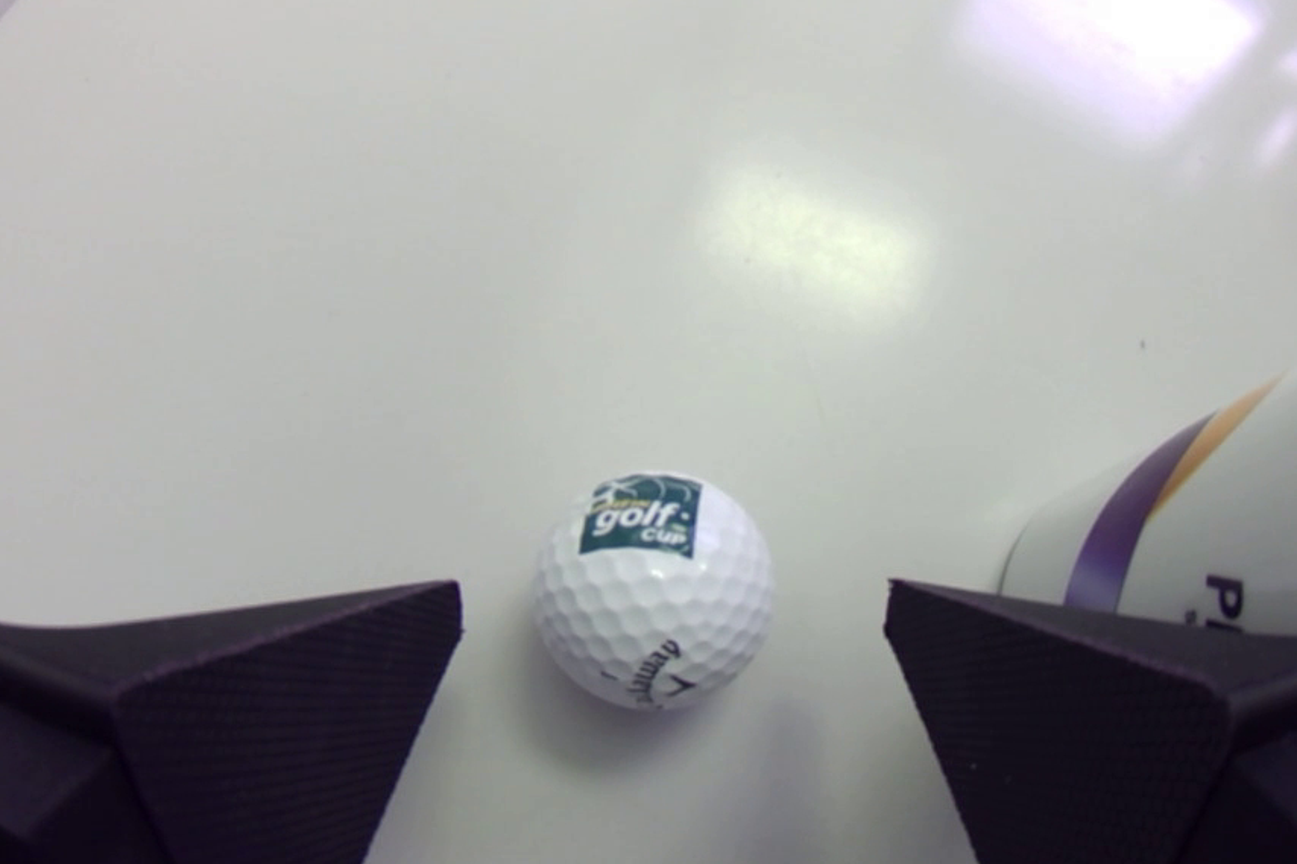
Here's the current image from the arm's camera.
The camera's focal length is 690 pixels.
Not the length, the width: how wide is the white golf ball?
3.9 centimetres
